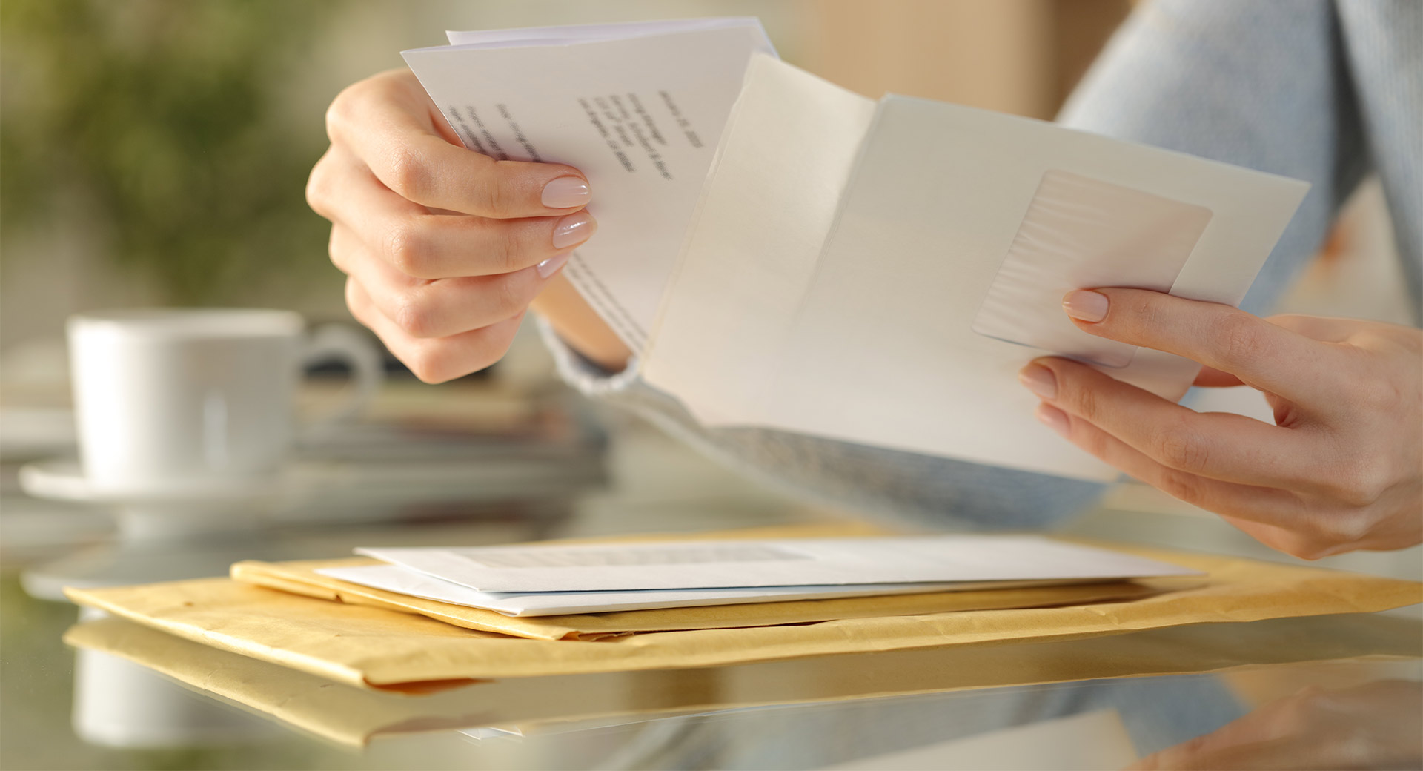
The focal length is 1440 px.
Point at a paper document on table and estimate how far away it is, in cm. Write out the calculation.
Location: (771, 563)
Edges: (362, 552), (1187, 569)
Span in pixels = sqrt((1187 - 362)^2 + (569 - 552)^2) = 825 px
Physical span: about 21.1 cm
Depth = focal length * physical span / span in pixels = 1440 * 21.1 / 825 = 36.8 cm
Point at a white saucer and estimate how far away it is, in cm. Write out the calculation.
Location: (165, 492)
Edges: (20, 481), (290, 490)
Span in pixels = sqrt((290 - 20)^2 + (490 - 481)^2) = 270 px
Physical span: about 10.1 cm
Depth = focal length * physical span / span in pixels = 1440 * 10.1 / 270 = 53.9 cm
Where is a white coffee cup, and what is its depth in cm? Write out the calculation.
Location: (199, 391)
Edges: (74, 408), (379, 366)
Span in pixels = sqrt((379 - 74)^2 + (408 - 366)^2) = 308 px
Physical span: about 11.8 cm
Depth = focal length * physical span / span in pixels = 1440 * 11.8 / 308 = 55.2 cm
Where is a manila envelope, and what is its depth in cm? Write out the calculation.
Location: (674, 620)
Edges: (232, 571), (1186, 585)
Span in pixels = sqrt((1186 - 232)^2 + (585 - 571)^2) = 954 px
Physical span: about 22.1 cm
Depth = focal length * physical span / span in pixels = 1440 * 22.1 / 954 = 33.4 cm
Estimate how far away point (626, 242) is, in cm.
40.3
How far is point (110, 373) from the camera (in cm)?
54.8
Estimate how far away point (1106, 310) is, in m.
0.351
